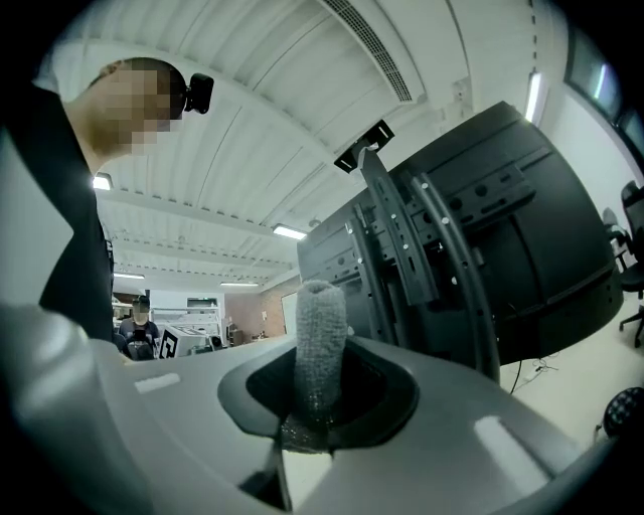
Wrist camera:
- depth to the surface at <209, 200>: 179cm
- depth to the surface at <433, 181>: 37cm
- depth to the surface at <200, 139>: 103cm
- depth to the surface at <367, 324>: 50cm
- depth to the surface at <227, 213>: 214cm
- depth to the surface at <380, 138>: 48cm
